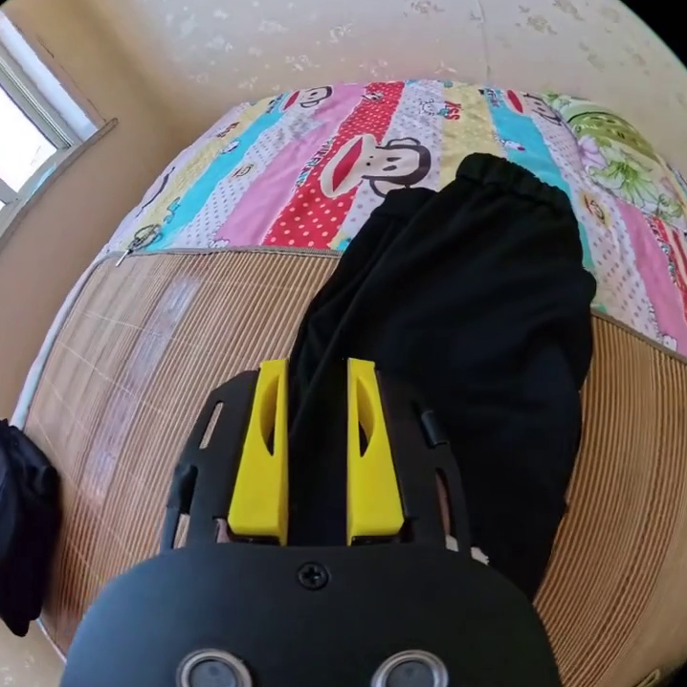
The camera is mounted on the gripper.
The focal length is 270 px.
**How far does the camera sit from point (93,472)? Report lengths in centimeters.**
about 21.4 cm

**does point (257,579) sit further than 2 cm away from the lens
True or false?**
true

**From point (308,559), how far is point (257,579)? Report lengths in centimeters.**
about 1.1 cm

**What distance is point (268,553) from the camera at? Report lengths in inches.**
about 1.7 in

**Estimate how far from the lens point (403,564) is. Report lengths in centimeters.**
about 4.3 cm

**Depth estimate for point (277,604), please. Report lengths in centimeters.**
about 3.4 cm

